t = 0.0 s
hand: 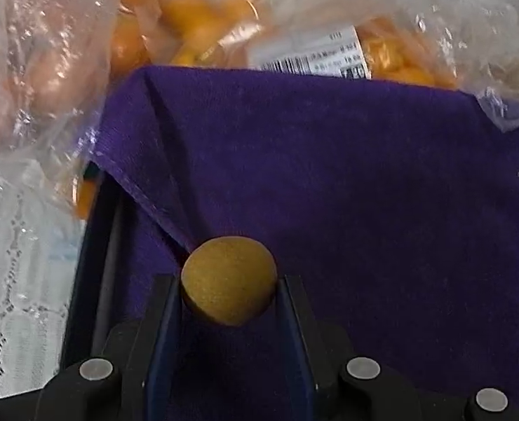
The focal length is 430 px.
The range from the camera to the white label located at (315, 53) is 19.7 centimeters.
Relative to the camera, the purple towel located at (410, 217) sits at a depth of 18.4 centimeters.
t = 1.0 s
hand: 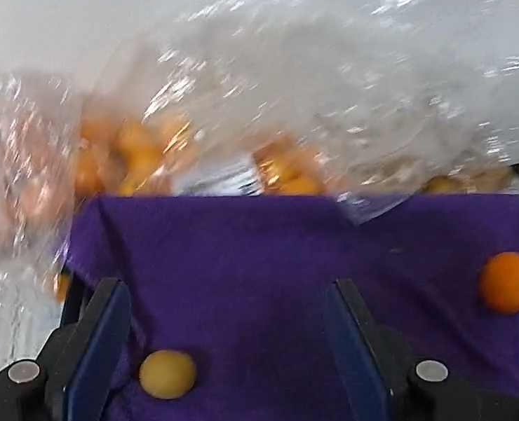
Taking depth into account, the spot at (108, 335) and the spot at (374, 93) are 27.1 centimeters apart.
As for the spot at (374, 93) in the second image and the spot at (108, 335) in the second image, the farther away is the spot at (374, 93) in the second image.
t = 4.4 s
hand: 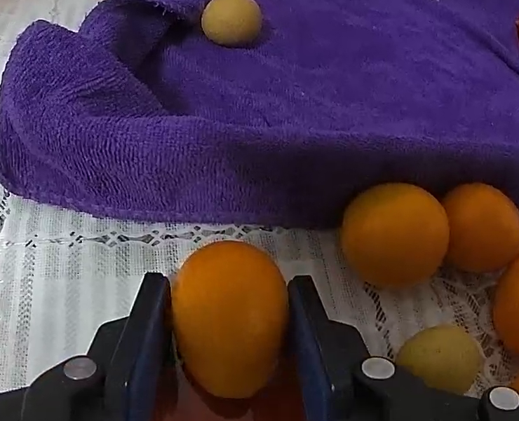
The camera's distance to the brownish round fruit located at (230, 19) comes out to 17.8 centimeters.
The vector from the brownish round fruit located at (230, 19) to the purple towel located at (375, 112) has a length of 7.6 centimeters.
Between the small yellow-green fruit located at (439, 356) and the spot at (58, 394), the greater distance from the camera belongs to the small yellow-green fruit located at (439, 356).
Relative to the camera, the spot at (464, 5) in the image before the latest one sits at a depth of 25.0 centimeters.
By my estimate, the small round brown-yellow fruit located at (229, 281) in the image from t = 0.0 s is 11.2 centimeters from the camera.
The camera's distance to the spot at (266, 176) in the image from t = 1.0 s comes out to 29.2 centimeters.
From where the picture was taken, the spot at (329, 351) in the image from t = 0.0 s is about 8.7 centimeters away.
